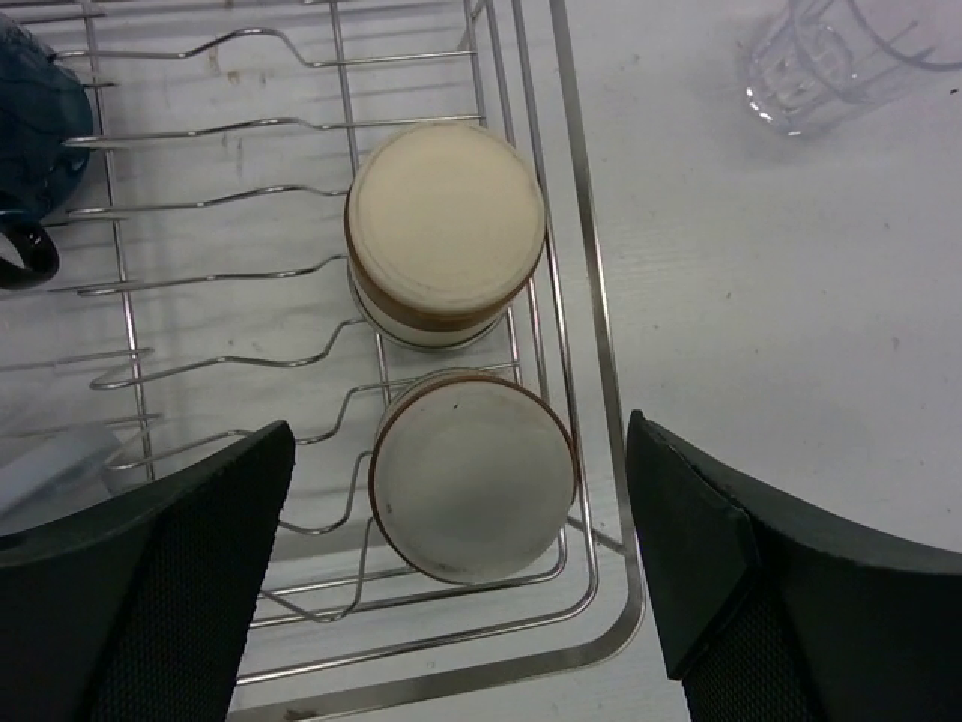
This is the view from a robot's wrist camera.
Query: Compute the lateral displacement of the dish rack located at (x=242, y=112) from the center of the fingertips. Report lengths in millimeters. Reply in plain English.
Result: The side-to-side move that centers the gripper on the dish rack is 114mm left.
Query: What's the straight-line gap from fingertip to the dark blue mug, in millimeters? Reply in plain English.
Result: The dark blue mug is located 224mm from the end effector's fingertips.
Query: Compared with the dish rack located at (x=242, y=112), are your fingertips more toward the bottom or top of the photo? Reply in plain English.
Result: The fingertips are nearer the bottom of the photo than the dish rack located at (x=242, y=112).
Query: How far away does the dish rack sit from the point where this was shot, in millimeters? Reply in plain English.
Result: From the lens, the dish rack is about 291mm away.
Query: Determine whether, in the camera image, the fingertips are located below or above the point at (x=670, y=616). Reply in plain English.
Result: The fingertips appear above the point at (x=670, y=616) in the camera image.
